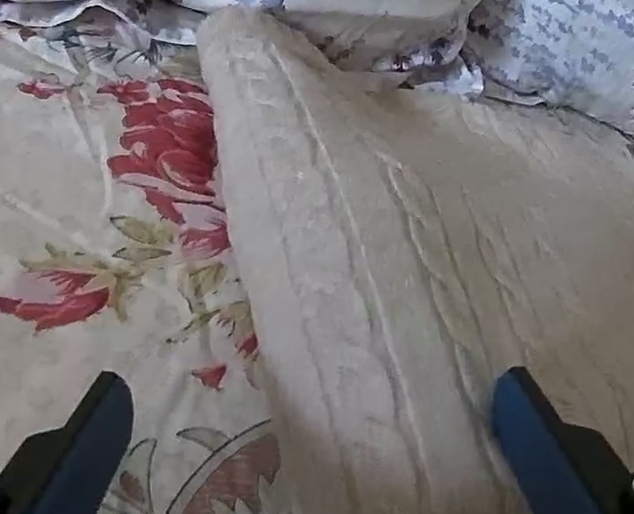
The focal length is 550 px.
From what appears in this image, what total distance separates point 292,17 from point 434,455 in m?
0.203

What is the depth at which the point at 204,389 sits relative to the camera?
0.159 m

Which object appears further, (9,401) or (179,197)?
(179,197)

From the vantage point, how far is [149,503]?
0.132 meters

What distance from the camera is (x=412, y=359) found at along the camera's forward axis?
0.127m

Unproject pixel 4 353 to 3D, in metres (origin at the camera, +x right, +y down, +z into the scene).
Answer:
(-0.090, 0.028, 0.138)

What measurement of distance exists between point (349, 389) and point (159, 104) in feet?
0.509

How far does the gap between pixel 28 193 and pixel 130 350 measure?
6.8 centimetres

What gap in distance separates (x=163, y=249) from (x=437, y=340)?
0.322 feet

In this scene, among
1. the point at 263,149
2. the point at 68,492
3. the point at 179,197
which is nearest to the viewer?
the point at 68,492

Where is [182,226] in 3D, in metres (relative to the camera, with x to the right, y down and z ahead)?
(-0.048, -0.011, 0.190)

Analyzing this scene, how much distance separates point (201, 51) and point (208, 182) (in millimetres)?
62

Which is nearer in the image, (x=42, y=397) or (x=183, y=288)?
(x=42, y=397)

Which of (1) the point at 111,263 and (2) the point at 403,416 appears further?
(1) the point at 111,263

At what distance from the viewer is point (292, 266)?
14.3 centimetres

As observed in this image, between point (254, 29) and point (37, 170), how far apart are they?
105mm

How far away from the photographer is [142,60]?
0.230 metres

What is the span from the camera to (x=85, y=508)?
0.276 ft

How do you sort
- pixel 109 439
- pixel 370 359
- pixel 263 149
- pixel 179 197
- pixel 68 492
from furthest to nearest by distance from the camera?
pixel 179 197 > pixel 263 149 > pixel 370 359 > pixel 109 439 > pixel 68 492

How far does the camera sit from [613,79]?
36.1 centimetres

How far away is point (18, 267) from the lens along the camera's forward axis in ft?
0.507

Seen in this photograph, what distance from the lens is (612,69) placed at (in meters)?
0.353

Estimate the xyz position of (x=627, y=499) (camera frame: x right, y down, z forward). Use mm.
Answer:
(50, 39, 72)
